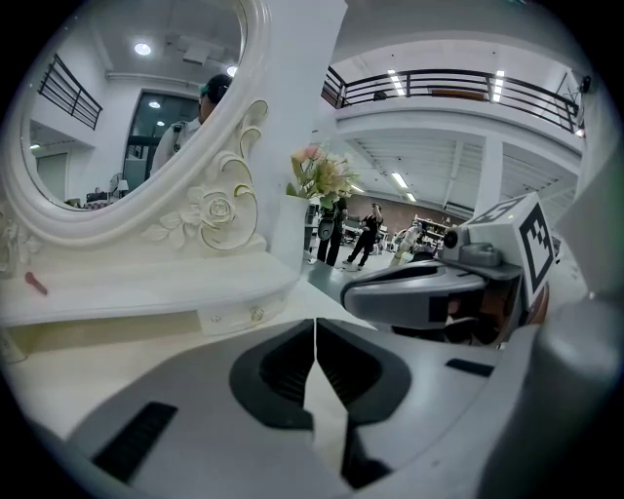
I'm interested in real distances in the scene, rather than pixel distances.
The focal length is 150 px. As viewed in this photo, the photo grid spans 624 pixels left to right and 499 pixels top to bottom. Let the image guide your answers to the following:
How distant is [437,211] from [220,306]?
18.964ft

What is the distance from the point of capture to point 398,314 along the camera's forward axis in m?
0.077

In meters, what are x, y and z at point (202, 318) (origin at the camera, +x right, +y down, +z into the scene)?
(-0.163, 0.101, 0.177)

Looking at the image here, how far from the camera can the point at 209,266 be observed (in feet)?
0.769

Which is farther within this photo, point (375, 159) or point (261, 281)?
point (375, 159)

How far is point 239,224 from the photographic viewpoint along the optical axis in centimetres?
27.7

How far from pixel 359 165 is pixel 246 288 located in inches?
163.87

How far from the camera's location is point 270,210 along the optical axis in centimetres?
35.1

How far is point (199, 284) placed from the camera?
18.3cm

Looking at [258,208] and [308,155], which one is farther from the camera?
[258,208]

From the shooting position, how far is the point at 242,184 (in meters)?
0.252

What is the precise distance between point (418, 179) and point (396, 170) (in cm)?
74.9

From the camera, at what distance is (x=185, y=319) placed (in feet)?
0.678

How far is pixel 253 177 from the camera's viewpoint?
296 mm

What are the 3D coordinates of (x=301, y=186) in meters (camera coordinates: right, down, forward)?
(-0.024, -0.145, 0.318)

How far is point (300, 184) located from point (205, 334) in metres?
0.353

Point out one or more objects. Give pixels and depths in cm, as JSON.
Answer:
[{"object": "drawer", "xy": [237, 317], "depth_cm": 20.8}]

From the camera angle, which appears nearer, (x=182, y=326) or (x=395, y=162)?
(x=182, y=326)
